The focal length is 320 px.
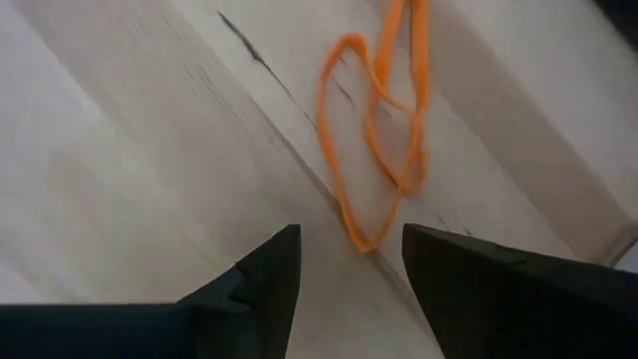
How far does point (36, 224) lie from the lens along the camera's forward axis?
0.11 meters

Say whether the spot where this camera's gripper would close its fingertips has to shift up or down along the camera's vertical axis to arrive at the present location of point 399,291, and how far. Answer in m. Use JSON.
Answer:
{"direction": "down", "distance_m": 0.022}

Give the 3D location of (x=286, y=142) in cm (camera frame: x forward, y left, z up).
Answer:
(11.8, 1.3, 1.4)

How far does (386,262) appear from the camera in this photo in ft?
0.39

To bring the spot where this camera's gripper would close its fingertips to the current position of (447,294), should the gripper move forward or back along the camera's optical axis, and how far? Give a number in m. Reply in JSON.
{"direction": "back", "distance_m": 0.036}

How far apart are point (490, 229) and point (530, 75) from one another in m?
0.07

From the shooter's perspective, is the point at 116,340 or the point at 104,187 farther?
the point at 104,187

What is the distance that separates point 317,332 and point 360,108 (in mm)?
83

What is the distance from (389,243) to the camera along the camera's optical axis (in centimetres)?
11.8

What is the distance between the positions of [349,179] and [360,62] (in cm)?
4.6

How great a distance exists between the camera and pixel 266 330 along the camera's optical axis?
68 mm

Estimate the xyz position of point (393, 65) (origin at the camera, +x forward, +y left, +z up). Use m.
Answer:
(0.126, -0.028, 0.045)

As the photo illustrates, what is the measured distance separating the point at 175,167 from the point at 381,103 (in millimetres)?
79

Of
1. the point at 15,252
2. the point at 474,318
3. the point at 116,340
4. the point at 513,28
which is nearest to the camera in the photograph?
the point at 116,340

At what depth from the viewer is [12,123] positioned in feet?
0.36

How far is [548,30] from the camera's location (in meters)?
0.14

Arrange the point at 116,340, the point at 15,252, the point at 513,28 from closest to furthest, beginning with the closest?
the point at 116,340 < the point at 15,252 < the point at 513,28

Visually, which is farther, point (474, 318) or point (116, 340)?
point (474, 318)

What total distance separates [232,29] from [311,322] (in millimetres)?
111

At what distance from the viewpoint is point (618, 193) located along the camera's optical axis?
0.13 meters

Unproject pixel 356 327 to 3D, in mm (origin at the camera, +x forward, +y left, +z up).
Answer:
(114, -13, -52)

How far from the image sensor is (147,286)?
109mm

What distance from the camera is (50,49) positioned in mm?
113

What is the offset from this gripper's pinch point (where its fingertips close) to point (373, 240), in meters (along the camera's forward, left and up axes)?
(0.008, -0.008, -0.003)

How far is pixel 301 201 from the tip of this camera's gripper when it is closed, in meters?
0.02

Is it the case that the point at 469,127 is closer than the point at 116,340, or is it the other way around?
the point at 116,340

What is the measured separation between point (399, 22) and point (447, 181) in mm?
66
